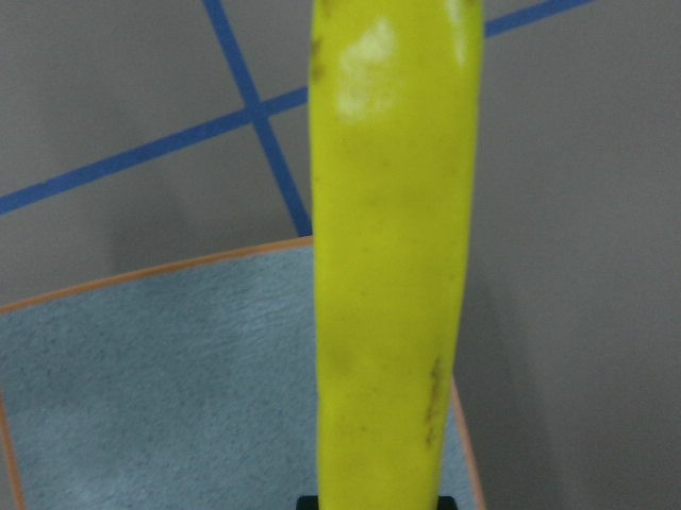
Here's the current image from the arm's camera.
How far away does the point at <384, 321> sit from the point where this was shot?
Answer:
around 4.4 inches
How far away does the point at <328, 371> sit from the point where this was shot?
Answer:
around 4.8 inches
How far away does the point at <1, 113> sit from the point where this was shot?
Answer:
around 11.6 inches
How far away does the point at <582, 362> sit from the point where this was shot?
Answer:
around 11.9 inches
